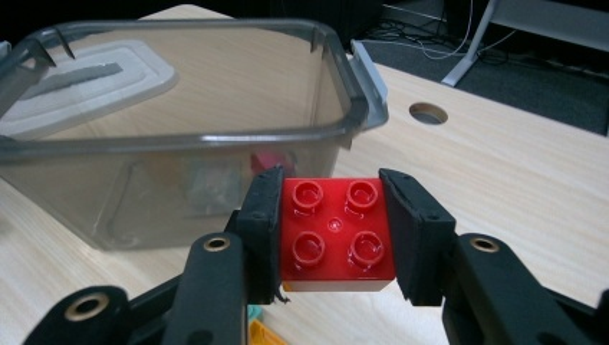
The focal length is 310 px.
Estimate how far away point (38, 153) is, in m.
0.15
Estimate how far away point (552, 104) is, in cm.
160.0
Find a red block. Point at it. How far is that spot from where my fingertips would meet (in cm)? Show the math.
Where the fingertips would meet: at (328, 196), depth: about 11.2 cm
Red block: at (336, 255), depth: about 9.0 cm
Forward = object depth - fingertip depth = 9.0 - 11.2 = -2.2 cm
Right of the fingertips: about 0.1 cm
Down from the fingertips: about 1.5 cm
Distance = sqrt(forward^2 + right^2 + down^2) = sqrt((-2.2)^2 + 0.1^2 + 1.5^2) = 2.7 cm
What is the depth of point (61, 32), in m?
0.25
